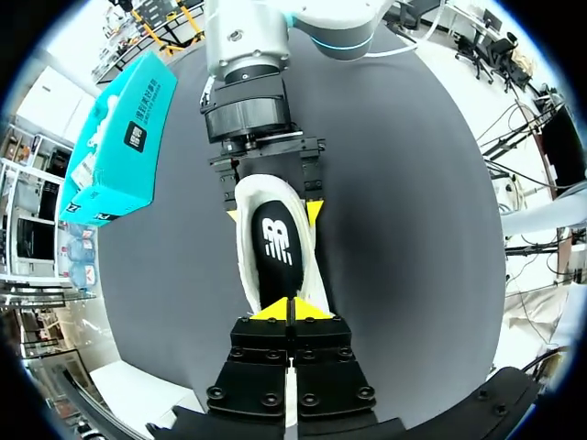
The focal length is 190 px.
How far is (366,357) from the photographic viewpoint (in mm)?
226

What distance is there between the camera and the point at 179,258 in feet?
0.951

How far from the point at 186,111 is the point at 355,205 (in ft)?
1.353

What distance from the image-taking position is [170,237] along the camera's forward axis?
298 mm

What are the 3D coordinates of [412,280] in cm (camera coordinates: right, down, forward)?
(17.4, 8.1, 23.3)

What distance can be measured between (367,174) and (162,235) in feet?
1.193

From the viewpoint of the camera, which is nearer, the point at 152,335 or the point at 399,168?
the point at 399,168

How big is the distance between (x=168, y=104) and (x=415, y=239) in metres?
0.609

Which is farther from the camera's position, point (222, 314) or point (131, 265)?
point (131, 265)

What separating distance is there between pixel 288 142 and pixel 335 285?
0.620 ft

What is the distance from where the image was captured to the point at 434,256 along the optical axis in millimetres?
232

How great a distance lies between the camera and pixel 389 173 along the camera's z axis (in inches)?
10.17

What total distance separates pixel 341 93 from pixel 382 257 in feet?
0.954

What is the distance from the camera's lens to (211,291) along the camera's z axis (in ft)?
0.898

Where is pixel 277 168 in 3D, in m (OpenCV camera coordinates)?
(-0.022, -0.086, 0.284)

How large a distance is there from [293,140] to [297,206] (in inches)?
2.70

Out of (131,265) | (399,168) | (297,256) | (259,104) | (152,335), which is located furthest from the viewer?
(131,265)

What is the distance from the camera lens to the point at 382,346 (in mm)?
225

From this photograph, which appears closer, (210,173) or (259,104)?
(259,104)

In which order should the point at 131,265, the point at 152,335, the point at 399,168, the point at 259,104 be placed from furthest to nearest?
the point at 131,265 > the point at 152,335 > the point at 399,168 > the point at 259,104

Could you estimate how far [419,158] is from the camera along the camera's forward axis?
9.99 inches

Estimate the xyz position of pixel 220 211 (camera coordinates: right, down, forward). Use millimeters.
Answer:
(-111, -21, 289)

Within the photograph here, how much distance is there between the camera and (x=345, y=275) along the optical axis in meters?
0.249
